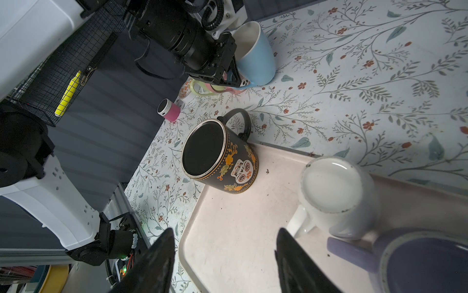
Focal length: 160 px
From the camera's view, is the claim 'the white mug at pixel x=338, y=206 is not right of the blue mug at pixel x=254, y=53' mistaken?
1. no 2. yes
2.

Would the white mug at pixel x=338, y=206 survive a crop that discards everything to the left of the gripper?
1. yes 2. no
1.

In a 180-degree rotated copy of this photo, is the gripper to the left of the blue mug at pixel x=254, y=53?
1. yes 2. no
2.

